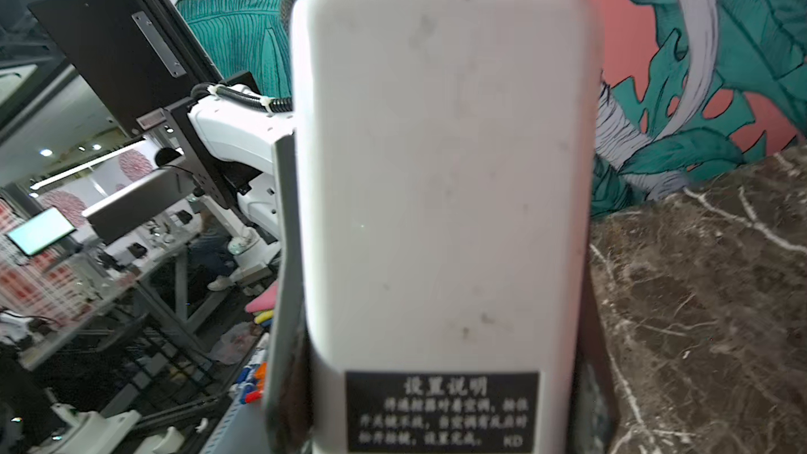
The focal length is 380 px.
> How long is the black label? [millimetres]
about 36 mm
